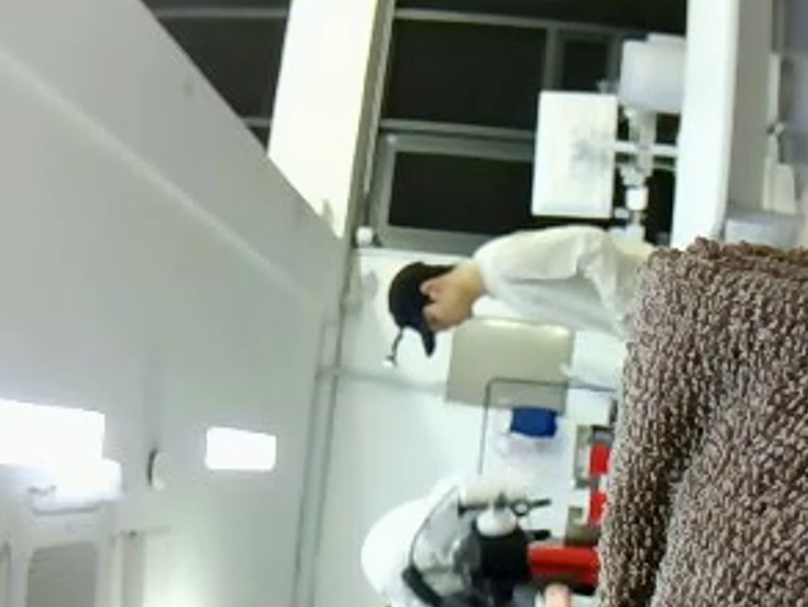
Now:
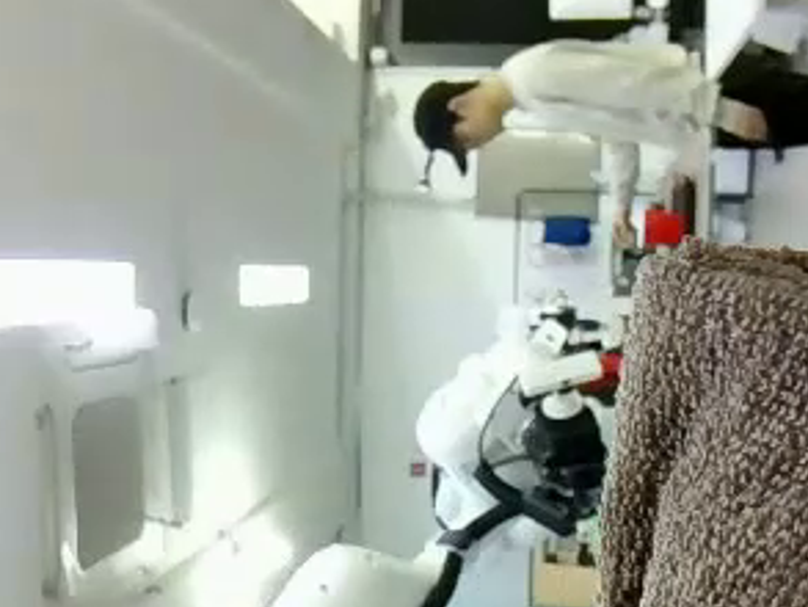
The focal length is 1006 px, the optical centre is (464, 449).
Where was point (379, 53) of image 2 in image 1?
[365, 234]
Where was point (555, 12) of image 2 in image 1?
[538, 207]
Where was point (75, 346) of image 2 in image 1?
[40, 489]
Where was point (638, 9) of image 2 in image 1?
[617, 210]
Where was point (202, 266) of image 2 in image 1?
[171, 425]
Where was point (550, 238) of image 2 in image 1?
[516, 428]
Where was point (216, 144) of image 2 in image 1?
[196, 307]
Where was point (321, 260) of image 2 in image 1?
[290, 432]
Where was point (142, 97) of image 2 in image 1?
[129, 253]
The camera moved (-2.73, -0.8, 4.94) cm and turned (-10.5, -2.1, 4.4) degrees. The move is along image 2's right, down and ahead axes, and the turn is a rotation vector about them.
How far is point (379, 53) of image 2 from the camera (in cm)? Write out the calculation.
Match in image 1: (365, 234)
Lens distortion: too large to triangulate
Estimated depth ~ 596.9 cm
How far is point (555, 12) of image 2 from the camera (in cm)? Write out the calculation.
Match in image 1: (538, 207)
Lens distortion: too large to triangulate
Estimated depth ~ 456.5 cm
